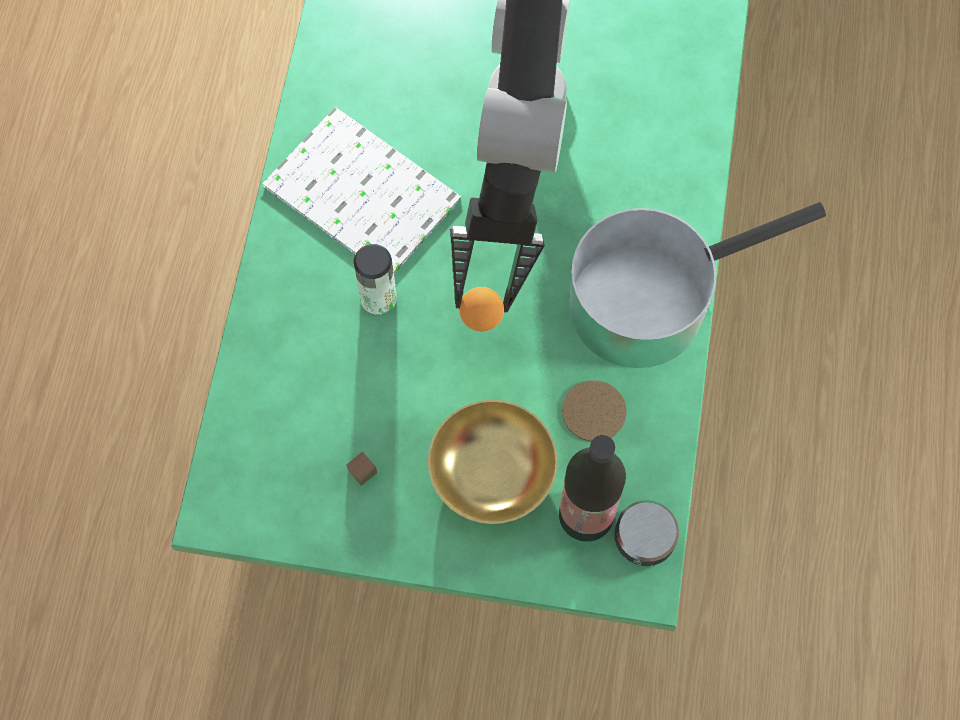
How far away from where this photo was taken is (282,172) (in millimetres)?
2228

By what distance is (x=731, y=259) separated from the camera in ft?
9.563

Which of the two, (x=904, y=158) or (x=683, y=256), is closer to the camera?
(x=683, y=256)

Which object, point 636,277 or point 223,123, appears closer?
point 636,277

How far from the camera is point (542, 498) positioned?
78.73 inches

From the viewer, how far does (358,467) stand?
2.041 metres

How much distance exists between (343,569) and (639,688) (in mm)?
809

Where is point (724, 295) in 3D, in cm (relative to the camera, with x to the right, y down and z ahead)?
(47.5, -12.5, 288.7)

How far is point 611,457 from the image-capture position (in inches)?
69.65

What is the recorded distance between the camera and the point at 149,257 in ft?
9.577

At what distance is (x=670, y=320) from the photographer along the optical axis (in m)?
2.147

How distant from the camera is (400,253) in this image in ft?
7.148

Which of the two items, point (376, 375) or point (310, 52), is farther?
point (310, 52)

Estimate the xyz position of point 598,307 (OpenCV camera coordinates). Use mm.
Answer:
(172, -76, 2154)

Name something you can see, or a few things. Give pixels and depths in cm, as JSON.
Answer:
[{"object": "bottle", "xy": [592, 490], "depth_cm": 184.0}, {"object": "bowl", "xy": [492, 461], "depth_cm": 207.0}]

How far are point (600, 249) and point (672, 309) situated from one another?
136 mm

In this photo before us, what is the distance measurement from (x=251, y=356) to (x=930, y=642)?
1338 mm

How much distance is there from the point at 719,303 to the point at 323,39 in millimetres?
982
